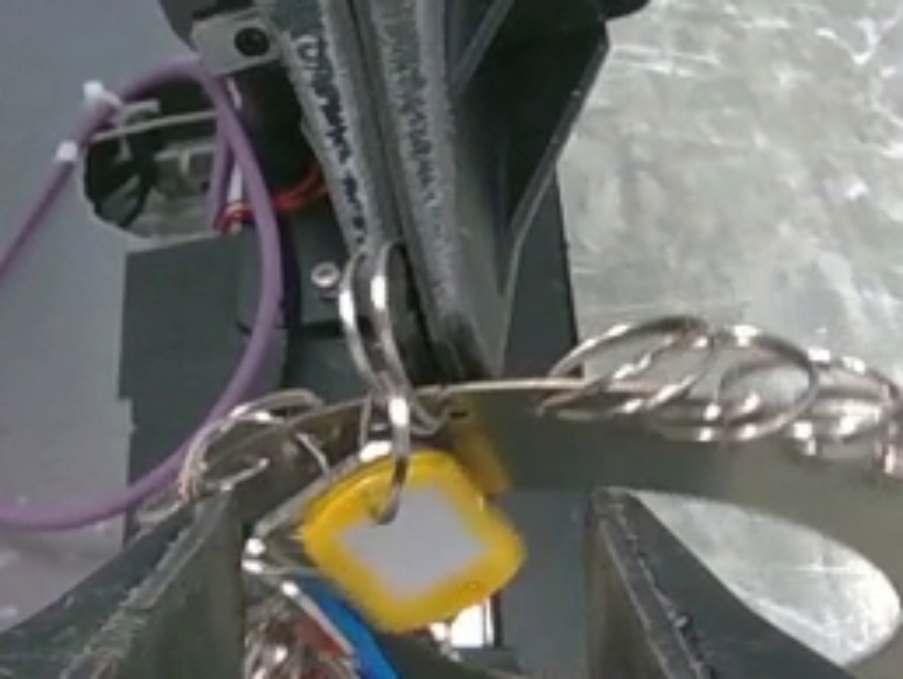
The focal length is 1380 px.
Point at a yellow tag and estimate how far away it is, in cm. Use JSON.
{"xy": [418, 565], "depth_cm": 16.5}
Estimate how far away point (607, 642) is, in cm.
12.4
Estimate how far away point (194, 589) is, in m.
0.12
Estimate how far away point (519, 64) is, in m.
0.21
